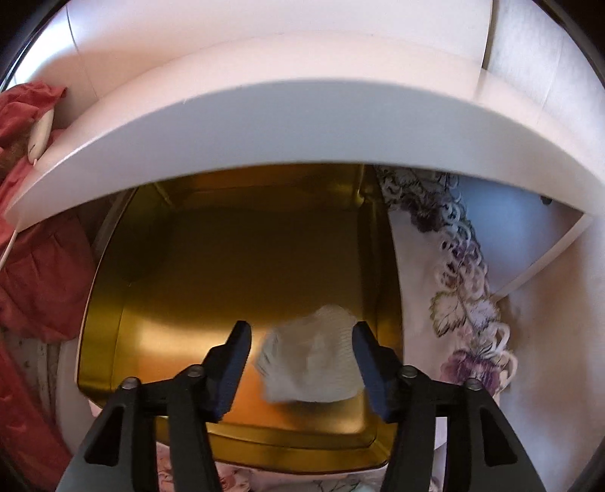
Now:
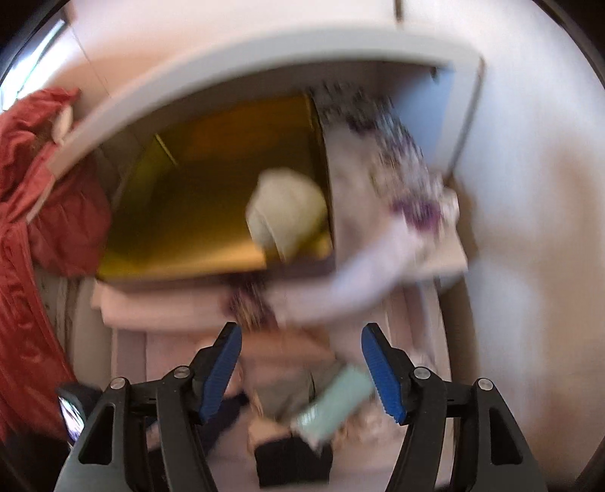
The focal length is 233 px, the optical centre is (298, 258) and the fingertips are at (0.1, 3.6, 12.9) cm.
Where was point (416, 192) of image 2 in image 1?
[478, 341]
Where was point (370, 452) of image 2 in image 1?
out of view
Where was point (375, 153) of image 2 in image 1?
[439, 269]
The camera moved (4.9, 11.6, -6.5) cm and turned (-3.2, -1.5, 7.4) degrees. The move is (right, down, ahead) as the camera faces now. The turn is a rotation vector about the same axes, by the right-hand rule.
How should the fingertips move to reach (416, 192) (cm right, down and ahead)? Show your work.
In image 1: (478, 341)
Lens distortion: too large to triangulate
Depth: about 21.4 cm
Right of the camera: about 12.3 cm
Down from the camera: about -6.8 cm
Offset = (right, down, depth) - fingertips = (12.3, -6.8, 21.4) - (0.1, 3.6, 12.9) = (12.2, -10.4, 8.5) cm
Is that point where the fingertips would close? no
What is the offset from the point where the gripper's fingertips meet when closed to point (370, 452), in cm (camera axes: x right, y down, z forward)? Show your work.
In image 1: out of view, so can't triangulate
Depth: about 20.6 cm
Right of the camera: about 9.1 cm
Down from the camera: about 24.5 cm
Offset = (right, down, depth) - fingertips = (9.1, 24.5, 20.6) - (0.1, 3.6, 12.9) = (9.0, 20.9, 7.7) cm
Is that point where the fingertips would close? no
